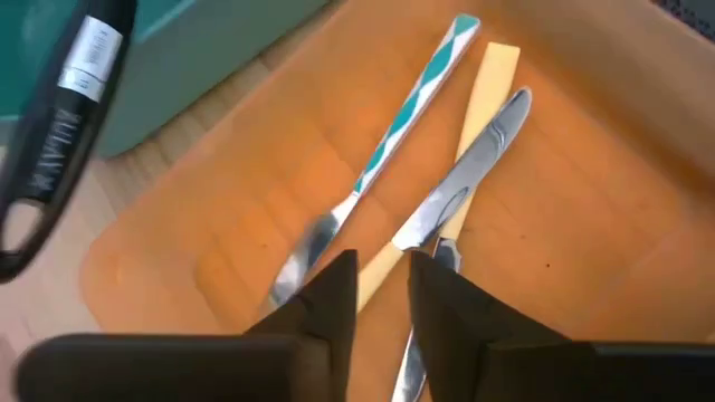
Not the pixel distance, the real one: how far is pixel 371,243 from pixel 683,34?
16.2 cm

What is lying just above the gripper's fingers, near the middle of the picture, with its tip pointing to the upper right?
A table knife

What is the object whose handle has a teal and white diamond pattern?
A table knife

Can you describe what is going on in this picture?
A black gripper reaches over an orange bin holding three table knives, two with pale yellow handles and one with a teal and white handle. Part of a teal container is visible at the top left, and a long black object with white lettering is at the left edge.

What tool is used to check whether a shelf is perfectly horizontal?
A spirit level

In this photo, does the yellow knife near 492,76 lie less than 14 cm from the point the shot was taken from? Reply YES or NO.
NO

